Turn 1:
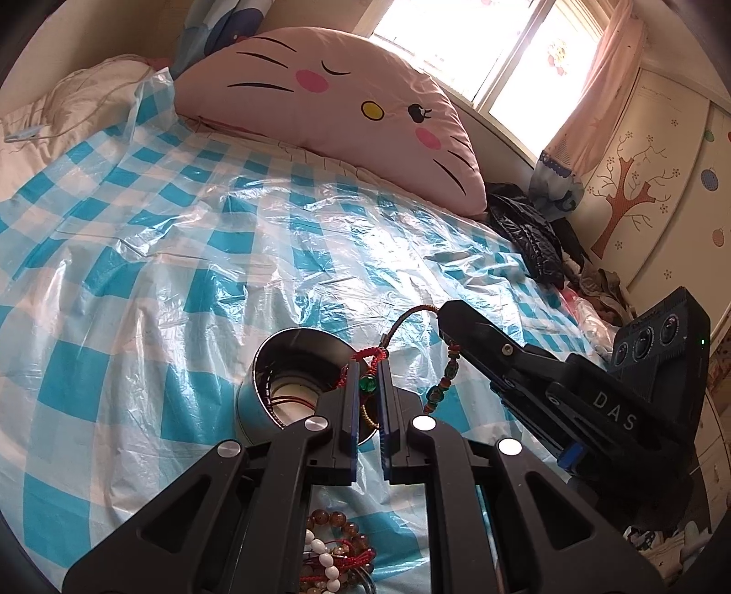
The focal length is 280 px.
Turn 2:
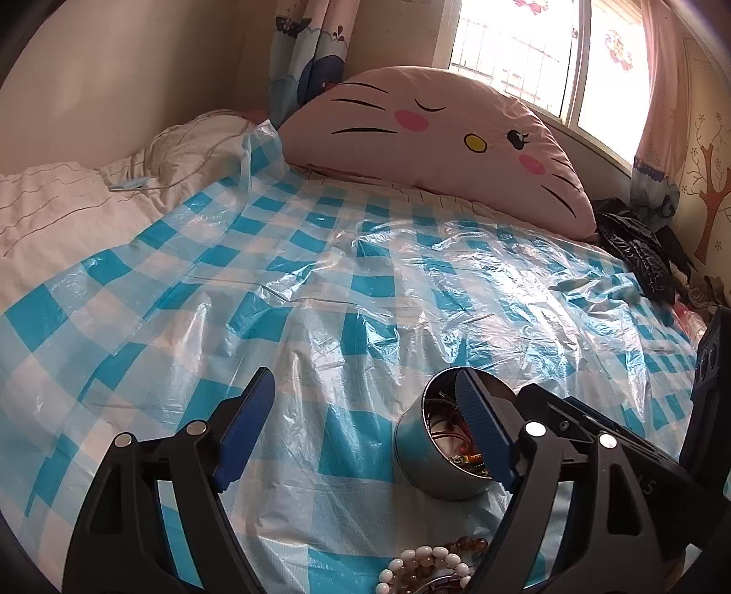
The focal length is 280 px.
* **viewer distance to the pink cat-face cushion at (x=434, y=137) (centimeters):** 69.0
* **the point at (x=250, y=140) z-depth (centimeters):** 50.3
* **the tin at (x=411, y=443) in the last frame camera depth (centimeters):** 16.9
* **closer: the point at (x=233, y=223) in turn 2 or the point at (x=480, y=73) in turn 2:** point at (x=233, y=223) in turn 2
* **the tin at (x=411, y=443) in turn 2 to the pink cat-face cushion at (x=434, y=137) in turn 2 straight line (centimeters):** 77.7
